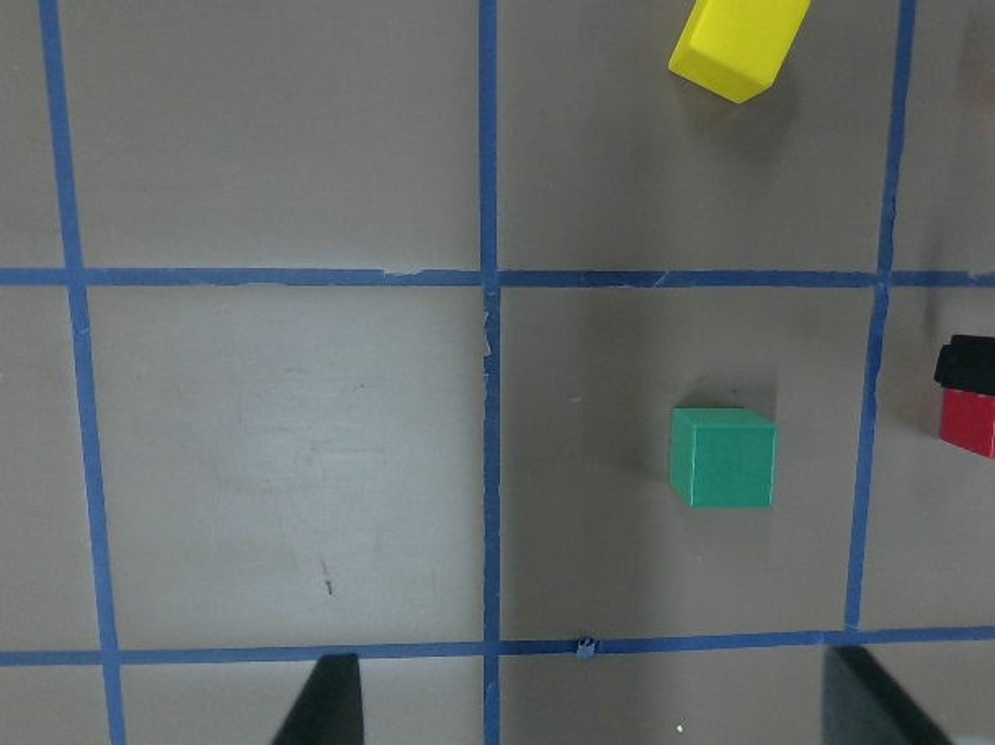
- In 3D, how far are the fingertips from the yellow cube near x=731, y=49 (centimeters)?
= 34.0
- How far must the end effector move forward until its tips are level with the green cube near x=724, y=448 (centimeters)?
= 26.6
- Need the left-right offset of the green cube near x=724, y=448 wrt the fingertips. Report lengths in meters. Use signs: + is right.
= +0.096
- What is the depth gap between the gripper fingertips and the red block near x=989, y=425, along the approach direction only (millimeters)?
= 281
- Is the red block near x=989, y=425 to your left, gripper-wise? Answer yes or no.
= No.
